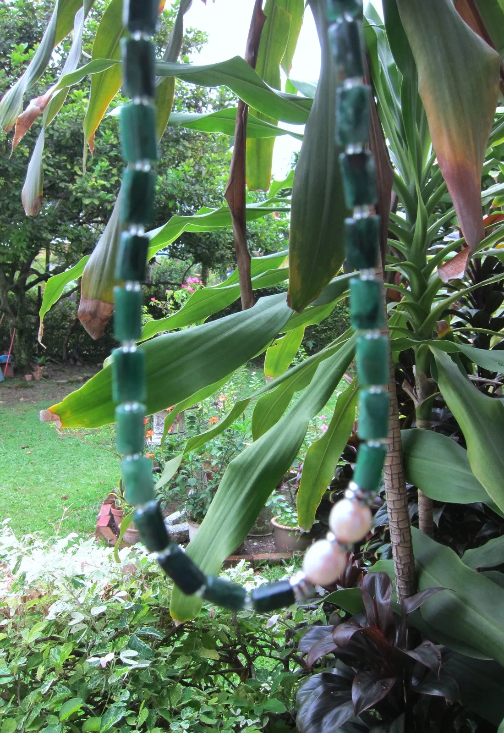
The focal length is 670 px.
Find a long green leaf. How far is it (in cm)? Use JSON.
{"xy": [253, 483], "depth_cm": 88.4}
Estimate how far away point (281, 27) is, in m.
1.135
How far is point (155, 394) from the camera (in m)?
0.819
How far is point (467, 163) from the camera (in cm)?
64.9
